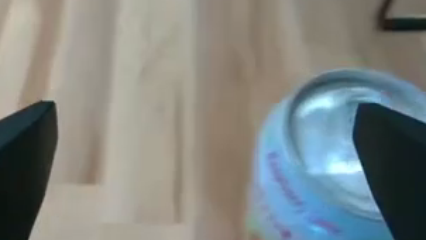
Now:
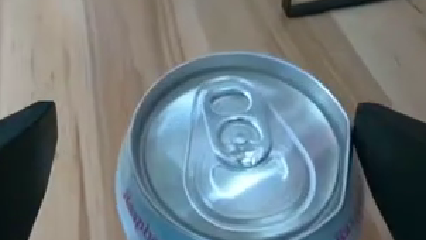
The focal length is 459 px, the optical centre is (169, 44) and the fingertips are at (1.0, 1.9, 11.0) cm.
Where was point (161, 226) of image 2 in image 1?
[299, 183]
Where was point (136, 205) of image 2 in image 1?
[280, 163]
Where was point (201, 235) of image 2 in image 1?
[322, 195]
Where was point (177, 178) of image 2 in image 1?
[309, 153]
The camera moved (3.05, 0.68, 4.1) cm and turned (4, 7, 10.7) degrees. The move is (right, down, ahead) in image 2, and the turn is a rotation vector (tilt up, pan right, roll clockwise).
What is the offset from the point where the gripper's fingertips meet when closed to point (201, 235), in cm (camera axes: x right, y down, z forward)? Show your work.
In image 1: (322, 195)
Lens distortion: small
Without the rotation = (322, 195) rotated by (-4, -7, -10.7) degrees = (293, 199)
Shift in x = 293 - 201 = 92 px
Pixels from centre = 293 - 169 = 124 px
Depth = (focal length * move right - pixels from centre * move ahead) / shift = (459 * 3.05 - 124 * 4.1) / 92 = (1399.95 - 508.4) / 92 = 891.55 / 92 = 9.7 cm
Right of the camera = (x - centre x) * depth / focal length = (201 - 169) * 9.7 / 459 = 0.7 cm
Down from the camera = (y - centre y) * depth / focal length = (235 - 44) * 9.7 / 459 = 4.0 cm
From the fingertips = (right, down, depth) - fingertips = (0.7, 4.0, 9.7) - (1.0, 1.9, 11.0) = (-0.3, 2.1, -1.3) cm
Would closing now pinch that exact spot? maybe
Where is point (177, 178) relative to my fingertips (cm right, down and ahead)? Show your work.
In image 1: (309, 153)
Lens distortion: small
Without the rotation = (309, 153) rotated by (-4, -7, -10.7) degrees = (272, 161)
Shift in x = 272 - 177 = 95 px
Pixels from centre = 272 - 169 = 103 px
Depth = (focal length * move right - pixels from centre * move ahead) / shift = (459 * 3.05 - 103 * 4.1) / 95 = (1399.95 - 422.3) / 95 = 977.65 / 95 = 10.3 cm
Right of the camera = (x - centre x) * depth / focal length = (177 - 169) * 10.3 / 459 = 0.2 cm
Down from the camera = (y - centre y) * depth / focal length = (178 - 44) * 10.3 / 459 = 3.0 cm
From the fingertips = (right, down, depth) - fingertips = (0.2, 3.0, 10.3) - (1.0, 1.9, 11.0) = (-0.8, 1.1, -0.7) cm
Would closing now pinch that exact spot? yes
